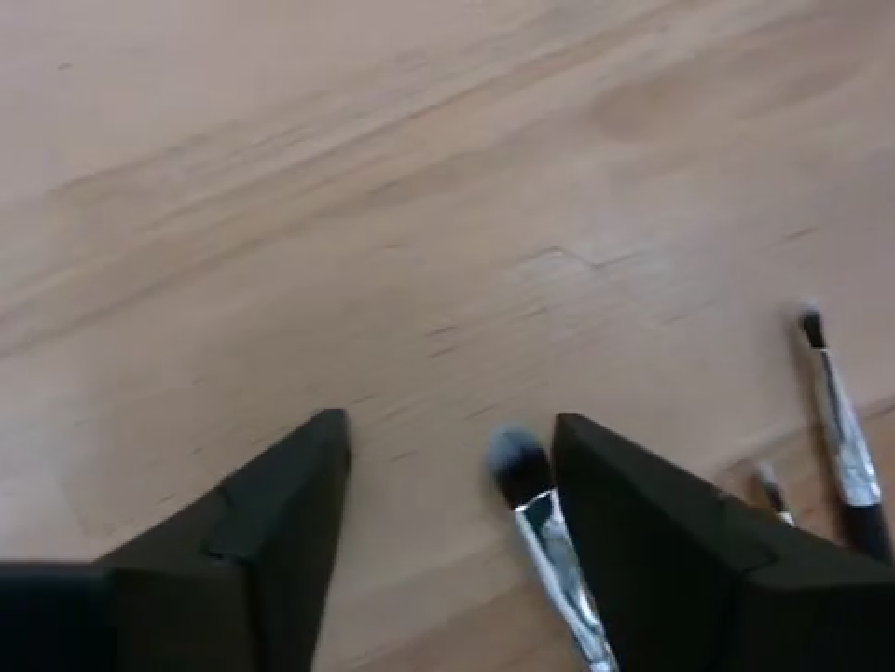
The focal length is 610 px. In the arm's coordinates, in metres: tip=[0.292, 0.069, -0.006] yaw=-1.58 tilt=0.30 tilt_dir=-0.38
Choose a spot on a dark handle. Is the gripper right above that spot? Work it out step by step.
Dark handle: pixel (864, 521)
Where the gripper would land: (445, 447)
Error right in the picture ≈ 0.074 m
Error up in the picture ≈ -0.012 m
Picture right, in the arm's axes = (cos(yaw), sin(yaw)) = (cos(-1.58), sin(-1.58)) = (-0.009, -1.000)
Picture up, in the arm's axes = (-sin(yaw), cos(yaw)) = (1.000, -0.009)
Move = error right · picture right + error up · picture up = 0.074 · (-0.009, -1.000) + (-0.012) · (1.000, -0.009) = (-0.013, -0.074) m
New position = tip + move = (0.292, 0.069) + (-0.013, -0.074) = (0.279, -0.005) m
Distance to move = √((-0.013)² + (-0.074)²) = 0.075 m
Lined up (within 0.02 m)? 0.075 ≥ 0.02, so no
